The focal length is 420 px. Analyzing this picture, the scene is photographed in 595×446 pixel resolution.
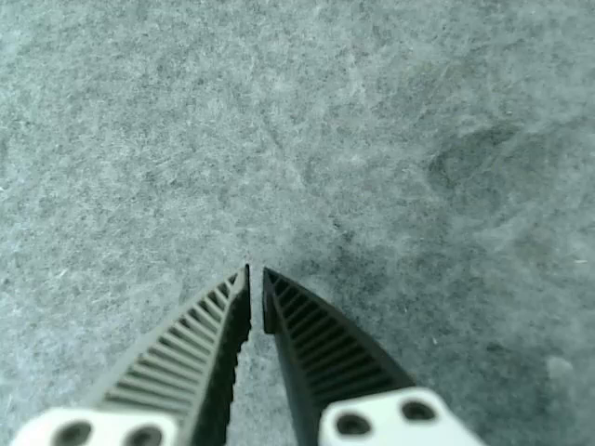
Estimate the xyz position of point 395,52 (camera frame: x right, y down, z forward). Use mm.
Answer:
(37, -64, 155)

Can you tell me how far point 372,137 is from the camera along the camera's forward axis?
0.15 m

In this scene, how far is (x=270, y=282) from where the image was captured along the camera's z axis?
126mm

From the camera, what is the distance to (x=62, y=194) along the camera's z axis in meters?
0.16

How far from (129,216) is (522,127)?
0.473 ft

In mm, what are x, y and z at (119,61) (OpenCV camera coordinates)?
(-71, -66, 169)

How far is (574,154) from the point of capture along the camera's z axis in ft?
0.47

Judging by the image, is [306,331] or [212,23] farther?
[212,23]

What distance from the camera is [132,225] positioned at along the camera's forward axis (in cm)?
15.6

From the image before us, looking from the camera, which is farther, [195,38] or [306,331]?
[195,38]

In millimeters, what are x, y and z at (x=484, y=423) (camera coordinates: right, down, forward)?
(59, 61, 131)

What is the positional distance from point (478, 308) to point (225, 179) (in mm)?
98

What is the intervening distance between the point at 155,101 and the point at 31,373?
0.361 ft

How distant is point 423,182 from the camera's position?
14.7 cm

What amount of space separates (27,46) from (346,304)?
6.63 inches

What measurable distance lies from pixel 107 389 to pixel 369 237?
9.2 cm

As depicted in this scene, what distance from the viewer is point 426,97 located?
0.494 ft

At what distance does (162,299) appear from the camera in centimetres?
14.9

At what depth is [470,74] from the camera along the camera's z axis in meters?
0.15

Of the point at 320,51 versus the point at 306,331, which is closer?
the point at 306,331

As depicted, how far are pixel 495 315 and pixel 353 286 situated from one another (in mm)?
46
